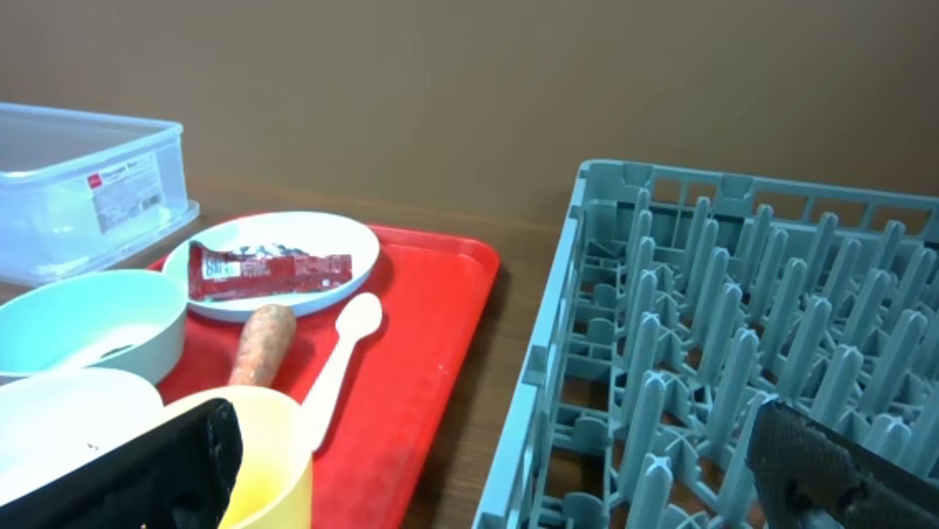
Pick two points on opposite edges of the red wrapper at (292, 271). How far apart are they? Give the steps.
Actual size ≈ 12.9 cm
Edge pixels: (189, 271), (351, 271)
Apparent size = 351 - 189 = 162 px
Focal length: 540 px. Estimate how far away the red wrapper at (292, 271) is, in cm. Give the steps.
Depth = focal length · actual size / apparent size = 540 · 12.9 / 162 = 43.0 cm
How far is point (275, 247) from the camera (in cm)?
53.7
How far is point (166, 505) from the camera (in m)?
0.075
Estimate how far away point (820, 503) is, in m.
0.076
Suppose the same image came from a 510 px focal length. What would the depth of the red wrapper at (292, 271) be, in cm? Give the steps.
Depth = focal length · actual size / apparent size = 510 · 12.9 / 162 = 40.6 cm
